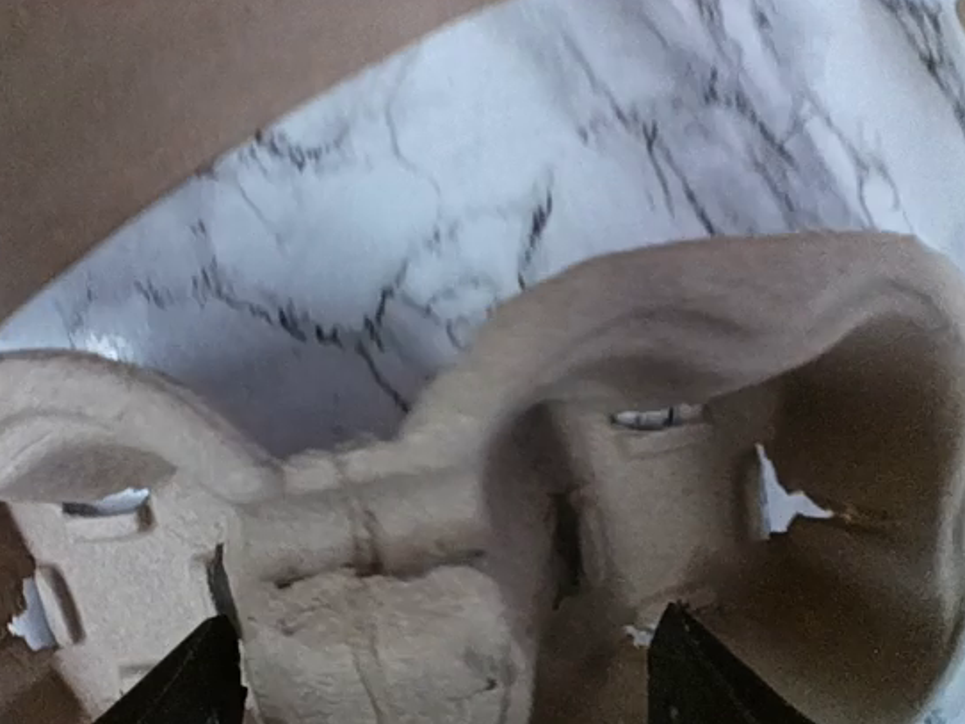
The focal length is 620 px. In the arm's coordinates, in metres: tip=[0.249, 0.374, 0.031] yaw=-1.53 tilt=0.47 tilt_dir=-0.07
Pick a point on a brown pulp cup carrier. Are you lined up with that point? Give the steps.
Brown pulp cup carrier: at (437, 586)
Where the gripper would land: (446, 652)
Gap right in the picture ≈ -0.003 m
Gap up in the picture ≈ 0.024 m
Picture right, in the arm's axes = (cos(yaw), sin(yaw)) = (cos(-1.53), sin(-1.53)) = (0.041, -0.999)
Picture up, in the arm's axes = (-sin(yaw), cos(yaw)) = (0.999, 0.041)
Move = gap right · picture right + gap up · picture up = -0.003 · (0.041, -0.999) + 0.024 · (0.999, 0.041) = (0.024, 0.004) m
Goal = tip + move = (0.249, 0.374) + (0.024, 0.004) = (0.273, 0.378) m
Length of the move = √(0.024² + 0.004²) = 0.024 m
Lined up (within 0.02 m)? 0.024 ≥ 0.02, so no
